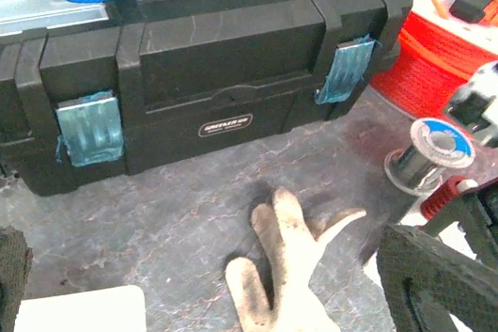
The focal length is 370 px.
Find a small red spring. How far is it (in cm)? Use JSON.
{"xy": [450, 186], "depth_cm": 34.4}
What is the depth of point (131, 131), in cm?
32.0
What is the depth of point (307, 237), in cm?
31.7
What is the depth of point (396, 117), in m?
0.495
